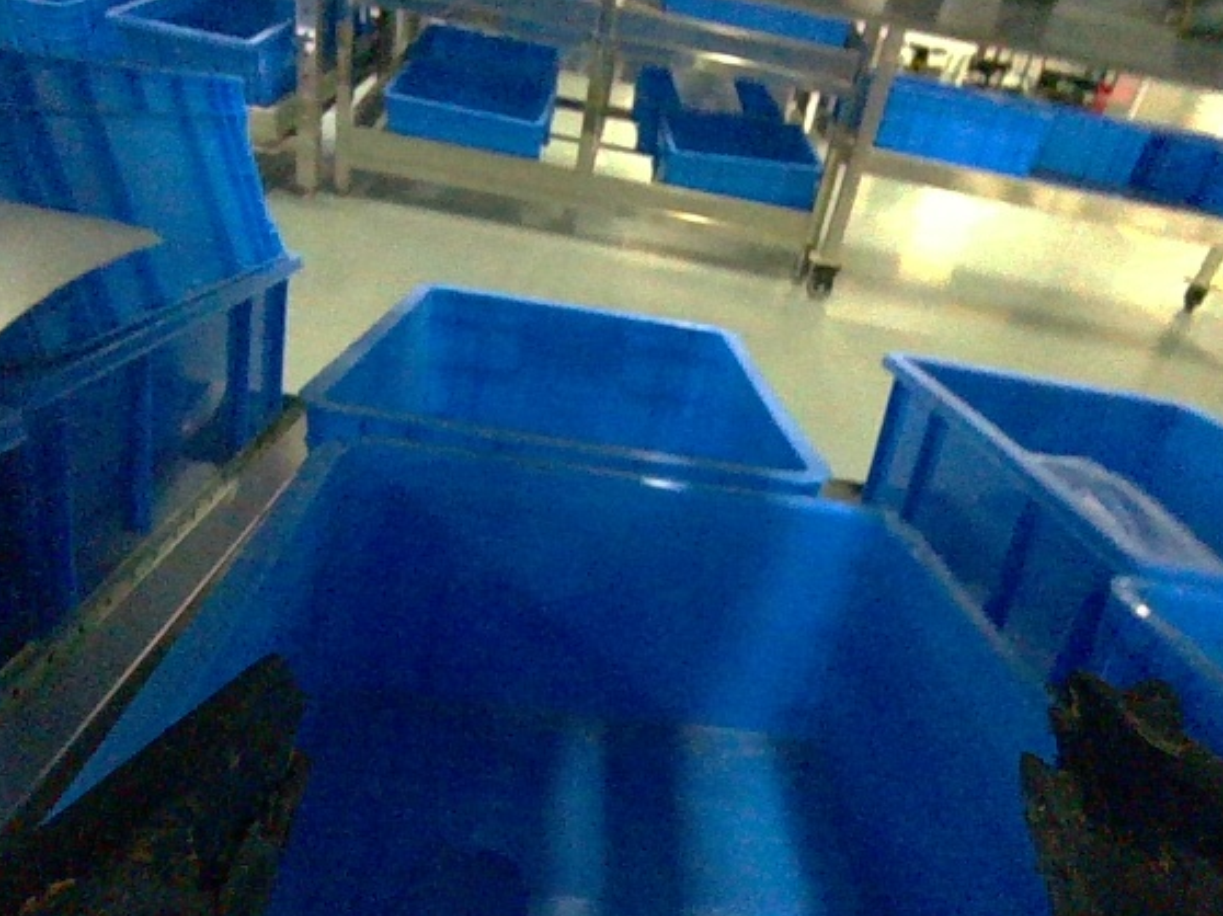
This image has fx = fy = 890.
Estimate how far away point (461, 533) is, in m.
0.494
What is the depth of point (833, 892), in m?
0.448
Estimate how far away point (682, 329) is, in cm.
89.5
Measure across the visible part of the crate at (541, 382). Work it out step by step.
True size ≈ 32.6 cm
Edge pixels: (335, 361), (784, 407)
Size in the image = √((784 − 335)² + (407 − 361)²) = 451 px
